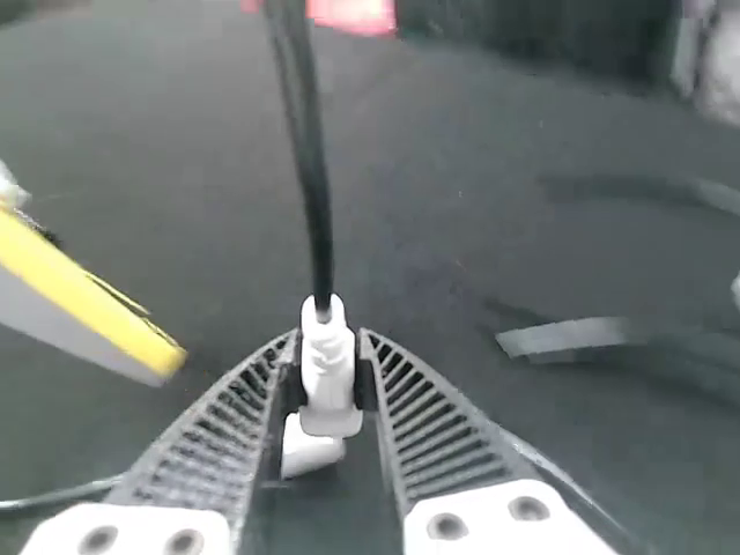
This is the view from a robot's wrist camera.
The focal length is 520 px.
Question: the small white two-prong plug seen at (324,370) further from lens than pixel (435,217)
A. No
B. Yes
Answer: A. No

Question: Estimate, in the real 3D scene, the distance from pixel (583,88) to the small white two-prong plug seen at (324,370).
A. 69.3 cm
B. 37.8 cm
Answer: B. 37.8 cm

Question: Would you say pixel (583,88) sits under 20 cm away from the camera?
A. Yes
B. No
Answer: B. No

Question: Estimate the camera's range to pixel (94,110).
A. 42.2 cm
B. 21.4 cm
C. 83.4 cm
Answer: A. 42.2 cm

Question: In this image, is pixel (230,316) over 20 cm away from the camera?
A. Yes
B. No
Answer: A. Yes

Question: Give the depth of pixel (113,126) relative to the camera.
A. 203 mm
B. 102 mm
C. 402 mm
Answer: C. 402 mm

